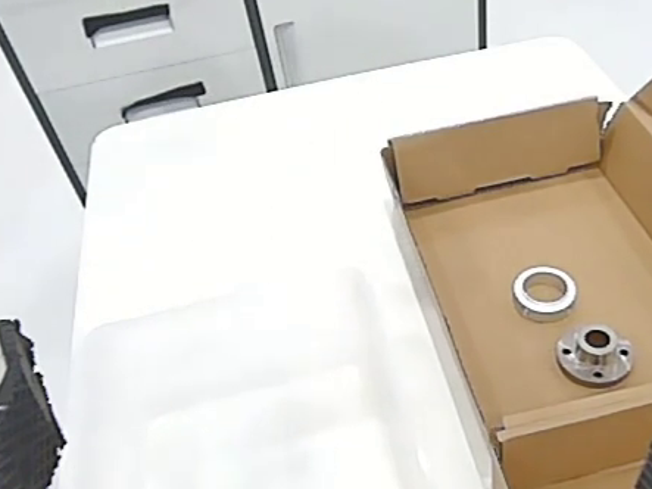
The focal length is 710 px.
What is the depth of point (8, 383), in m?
0.103
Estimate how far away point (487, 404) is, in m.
0.515
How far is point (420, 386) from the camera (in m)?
0.533
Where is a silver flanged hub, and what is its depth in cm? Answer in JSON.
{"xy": [595, 357], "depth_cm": 52.0}
